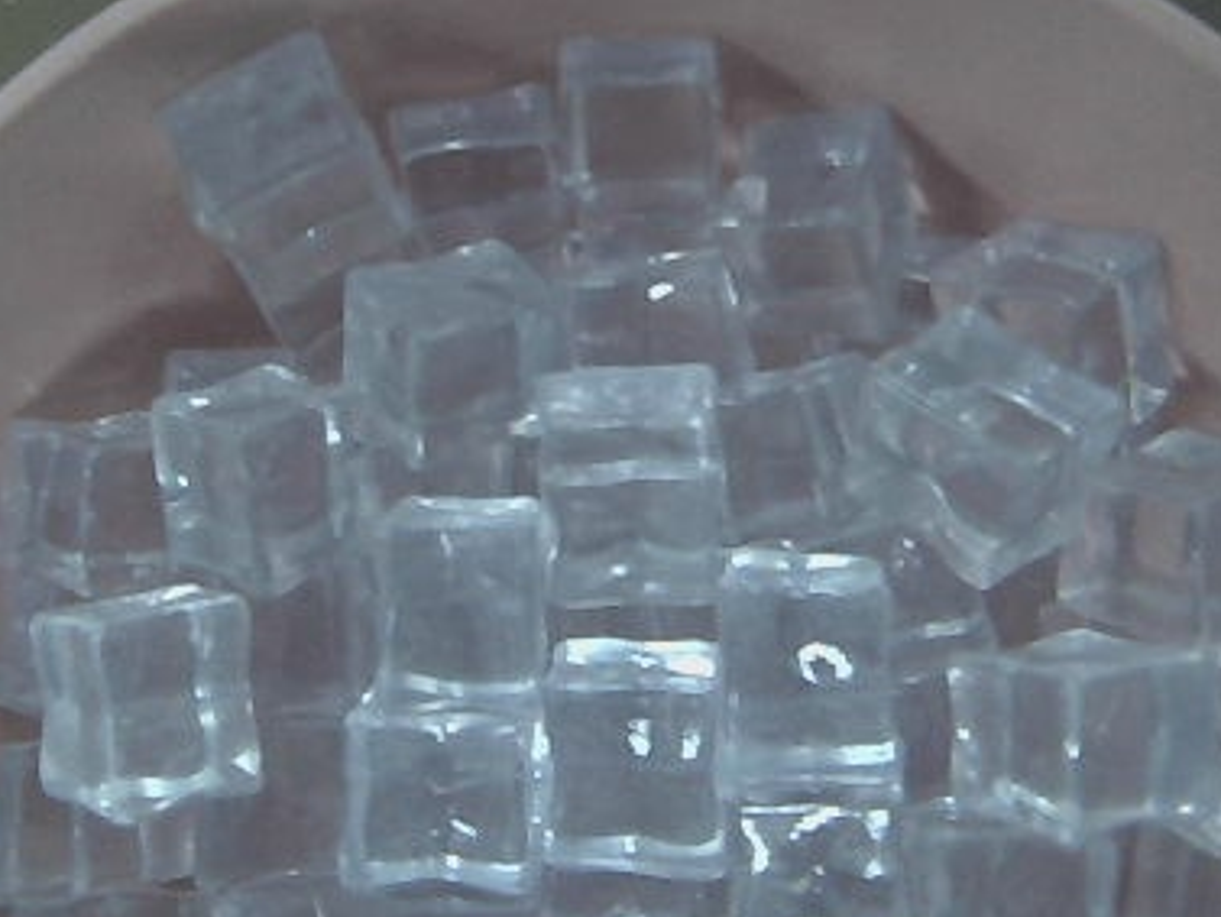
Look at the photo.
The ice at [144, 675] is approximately 2.4 centimetres in width.
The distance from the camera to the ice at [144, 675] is 18.7 centimetres.
